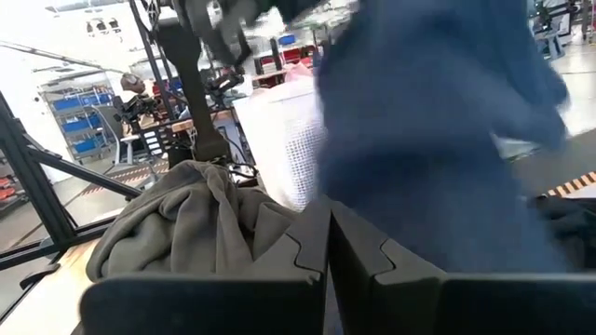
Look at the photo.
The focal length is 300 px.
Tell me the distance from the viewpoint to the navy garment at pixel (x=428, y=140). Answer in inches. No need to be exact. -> 6 inches
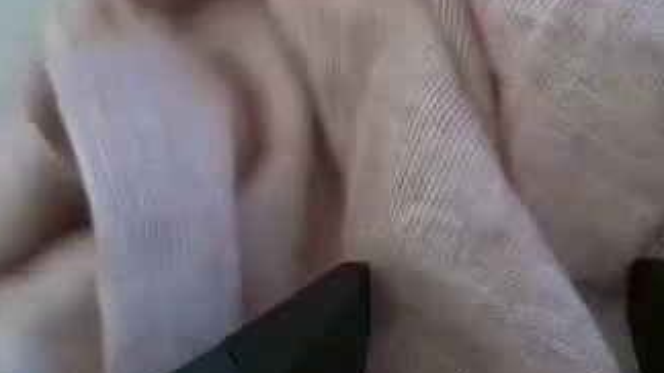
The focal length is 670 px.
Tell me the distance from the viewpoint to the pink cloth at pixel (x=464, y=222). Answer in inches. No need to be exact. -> 4 inches
